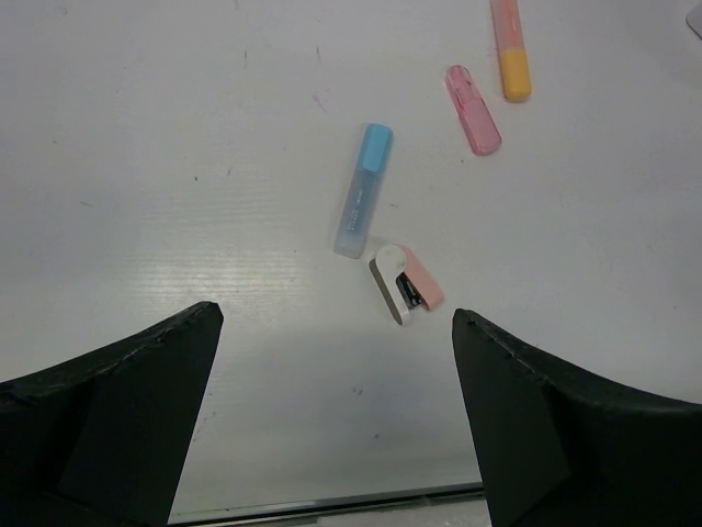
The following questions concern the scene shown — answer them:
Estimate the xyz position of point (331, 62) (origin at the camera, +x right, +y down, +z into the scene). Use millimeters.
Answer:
(-17, -183, 382)

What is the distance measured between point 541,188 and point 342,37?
22.7cm

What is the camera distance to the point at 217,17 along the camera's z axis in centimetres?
37.3

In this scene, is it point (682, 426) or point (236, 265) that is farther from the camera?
point (236, 265)

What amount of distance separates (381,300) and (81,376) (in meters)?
0.292

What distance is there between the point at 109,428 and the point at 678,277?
0.482 metres

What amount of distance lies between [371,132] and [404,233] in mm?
90

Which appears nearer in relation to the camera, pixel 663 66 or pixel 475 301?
pixel 475 301

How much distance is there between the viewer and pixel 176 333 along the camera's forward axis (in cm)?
11.6

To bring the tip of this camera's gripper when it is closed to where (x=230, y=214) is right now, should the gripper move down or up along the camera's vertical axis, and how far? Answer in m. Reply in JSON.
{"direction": "up", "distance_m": 0.060}

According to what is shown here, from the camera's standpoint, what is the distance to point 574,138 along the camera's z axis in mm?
407

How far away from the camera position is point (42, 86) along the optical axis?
34.6 cm

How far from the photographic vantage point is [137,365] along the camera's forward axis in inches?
3.74

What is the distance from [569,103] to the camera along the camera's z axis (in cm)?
41.0

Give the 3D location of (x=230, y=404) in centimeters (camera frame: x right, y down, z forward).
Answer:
(-9.5, 10.8, 33.9)

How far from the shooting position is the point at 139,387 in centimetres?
9.6

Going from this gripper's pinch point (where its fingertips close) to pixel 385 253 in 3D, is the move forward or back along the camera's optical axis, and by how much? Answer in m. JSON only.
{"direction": "forward", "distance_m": 0.194}

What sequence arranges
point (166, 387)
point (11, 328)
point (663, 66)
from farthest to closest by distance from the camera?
point (663, 66)
point (11, 328)
point (166, 387)

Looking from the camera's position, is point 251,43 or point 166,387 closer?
point 166,387

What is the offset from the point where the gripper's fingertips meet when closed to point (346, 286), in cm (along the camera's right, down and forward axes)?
(0.2, -0.1, 21.2)

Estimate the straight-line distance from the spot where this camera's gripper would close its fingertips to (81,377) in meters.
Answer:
0.082

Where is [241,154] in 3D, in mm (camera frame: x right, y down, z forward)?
(-92, -95, 362)

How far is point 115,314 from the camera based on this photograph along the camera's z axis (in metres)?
0.335

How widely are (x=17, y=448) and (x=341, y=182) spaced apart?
0.327 meters

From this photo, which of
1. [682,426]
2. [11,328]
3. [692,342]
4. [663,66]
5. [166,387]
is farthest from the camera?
[663,66]

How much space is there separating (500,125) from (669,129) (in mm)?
179

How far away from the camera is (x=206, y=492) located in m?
0.330
